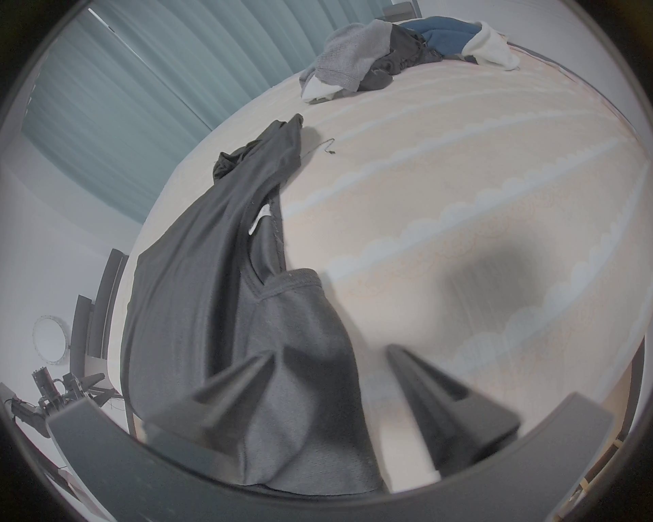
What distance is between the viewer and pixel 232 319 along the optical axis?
169 mm

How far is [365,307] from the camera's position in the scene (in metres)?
0.098

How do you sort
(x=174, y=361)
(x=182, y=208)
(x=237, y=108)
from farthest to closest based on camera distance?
1. (x=237, y=108)
2. (x=182, y=208)
3. (x=174, y=361)

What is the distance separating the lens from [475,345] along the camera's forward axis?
0.066 m

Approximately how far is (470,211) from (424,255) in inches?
1.82

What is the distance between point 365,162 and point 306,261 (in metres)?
0.104

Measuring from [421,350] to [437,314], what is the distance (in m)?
0.020

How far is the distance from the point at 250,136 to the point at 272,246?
0.342 meters

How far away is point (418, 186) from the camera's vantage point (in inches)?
4.52

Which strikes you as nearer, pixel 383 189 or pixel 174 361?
pixel 383 189

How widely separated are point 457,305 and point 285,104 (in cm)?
51.7

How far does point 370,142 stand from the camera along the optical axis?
0.508ft

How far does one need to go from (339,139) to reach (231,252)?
0.174 m

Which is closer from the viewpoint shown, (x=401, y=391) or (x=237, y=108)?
(x=401, y=391)

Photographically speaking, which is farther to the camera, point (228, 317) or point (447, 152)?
point (228, 317)

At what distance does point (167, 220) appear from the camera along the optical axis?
367 mm

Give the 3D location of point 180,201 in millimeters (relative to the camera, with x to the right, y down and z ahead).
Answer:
(-390, -162, 376)

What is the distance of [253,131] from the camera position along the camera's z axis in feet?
1.102

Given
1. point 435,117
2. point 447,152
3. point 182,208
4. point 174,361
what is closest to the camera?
point 447,152

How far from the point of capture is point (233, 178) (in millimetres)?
218

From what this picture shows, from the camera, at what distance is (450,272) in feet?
0.281

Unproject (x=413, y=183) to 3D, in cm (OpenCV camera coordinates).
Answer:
(6.6, -5.8, 11.7)

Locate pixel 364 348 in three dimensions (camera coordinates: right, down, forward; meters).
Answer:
(0.021, 0.047, 0.089)
